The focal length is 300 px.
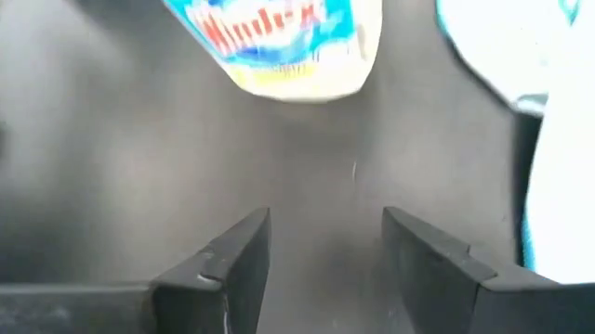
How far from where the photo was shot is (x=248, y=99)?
221mm

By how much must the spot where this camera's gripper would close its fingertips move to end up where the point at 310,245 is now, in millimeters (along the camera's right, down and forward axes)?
(-3, 28, 74)

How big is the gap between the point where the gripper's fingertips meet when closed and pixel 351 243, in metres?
0.08

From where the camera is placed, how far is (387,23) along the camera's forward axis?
0.671 ft

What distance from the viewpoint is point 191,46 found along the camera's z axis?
24.8 cm

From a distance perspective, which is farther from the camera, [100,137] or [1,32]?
[1,32]

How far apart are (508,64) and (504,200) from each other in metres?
0.08

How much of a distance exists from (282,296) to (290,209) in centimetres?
5.3

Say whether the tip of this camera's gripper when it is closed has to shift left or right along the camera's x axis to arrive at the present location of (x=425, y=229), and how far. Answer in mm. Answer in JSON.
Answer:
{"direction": "right", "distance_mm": 26}

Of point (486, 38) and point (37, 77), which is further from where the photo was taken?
point (37, 77)

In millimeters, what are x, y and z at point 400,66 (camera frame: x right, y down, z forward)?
(66, -67, 195)

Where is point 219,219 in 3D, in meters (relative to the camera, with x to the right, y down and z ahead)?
(-0.053, 0.034, 0.204)

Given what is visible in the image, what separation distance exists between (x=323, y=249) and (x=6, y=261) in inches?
10.65

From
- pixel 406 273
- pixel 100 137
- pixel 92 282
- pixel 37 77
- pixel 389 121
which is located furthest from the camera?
pixel 37 77

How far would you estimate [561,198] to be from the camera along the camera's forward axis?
13.7cm

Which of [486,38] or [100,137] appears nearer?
[486,38]

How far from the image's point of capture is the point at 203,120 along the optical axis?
0.23 metres

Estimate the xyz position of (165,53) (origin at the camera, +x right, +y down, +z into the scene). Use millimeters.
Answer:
(-114, -99, 255)

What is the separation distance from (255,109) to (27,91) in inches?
9.87

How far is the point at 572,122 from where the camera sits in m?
0.14

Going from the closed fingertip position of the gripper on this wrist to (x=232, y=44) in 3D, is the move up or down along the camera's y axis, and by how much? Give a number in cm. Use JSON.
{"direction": "up", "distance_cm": 8.1}

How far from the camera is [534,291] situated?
0.149 feet

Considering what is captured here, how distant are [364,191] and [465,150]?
0.06 metres

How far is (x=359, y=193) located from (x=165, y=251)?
0.458 feet

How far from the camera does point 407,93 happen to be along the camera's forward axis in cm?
18.9

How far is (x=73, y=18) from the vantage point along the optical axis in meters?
0.30

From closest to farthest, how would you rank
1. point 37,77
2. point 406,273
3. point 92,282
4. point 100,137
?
point 406,273 < point 92,282 < point 100,137 < point 37,77
